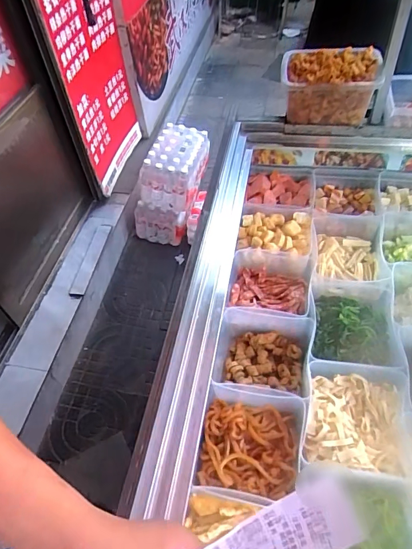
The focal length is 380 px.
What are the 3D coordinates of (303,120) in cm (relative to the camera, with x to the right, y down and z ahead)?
(22.6, -35.6, 88.1)

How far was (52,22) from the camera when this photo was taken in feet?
3.069

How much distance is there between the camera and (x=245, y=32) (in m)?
2.330

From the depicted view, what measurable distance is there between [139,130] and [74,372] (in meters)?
1.206

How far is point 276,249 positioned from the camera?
85.7 cm

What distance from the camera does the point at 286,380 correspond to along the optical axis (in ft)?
2.533

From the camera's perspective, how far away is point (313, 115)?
2.809 ft

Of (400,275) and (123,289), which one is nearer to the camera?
(400,275)

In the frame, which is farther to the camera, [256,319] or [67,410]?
[67,410]

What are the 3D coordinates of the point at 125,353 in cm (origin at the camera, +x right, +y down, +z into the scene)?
(-32.5, 31.8, 152.5)

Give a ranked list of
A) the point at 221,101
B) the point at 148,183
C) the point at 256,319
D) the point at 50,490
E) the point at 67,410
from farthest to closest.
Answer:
1. the point at 221,101
2. the point at 148,183
3. the point at 67,410
4. the point at 256,319
5. the point at 50,490

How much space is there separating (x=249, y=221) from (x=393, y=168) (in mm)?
394

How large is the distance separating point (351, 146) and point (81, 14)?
81.6cm

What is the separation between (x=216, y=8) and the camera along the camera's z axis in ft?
7.533

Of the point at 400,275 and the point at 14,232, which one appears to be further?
the point at 14,232

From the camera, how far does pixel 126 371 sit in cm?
145.6

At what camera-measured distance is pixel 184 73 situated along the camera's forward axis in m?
2.270

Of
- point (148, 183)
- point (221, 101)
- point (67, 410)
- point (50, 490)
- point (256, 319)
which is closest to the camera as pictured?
point (50, 490)

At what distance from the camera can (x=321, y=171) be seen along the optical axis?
38.96 inches

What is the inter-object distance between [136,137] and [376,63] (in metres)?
1.349

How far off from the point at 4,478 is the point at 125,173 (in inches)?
65.39

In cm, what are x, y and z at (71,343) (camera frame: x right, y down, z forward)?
(-52.2, 27.1, 147.7)

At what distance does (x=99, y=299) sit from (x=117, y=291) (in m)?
0.090
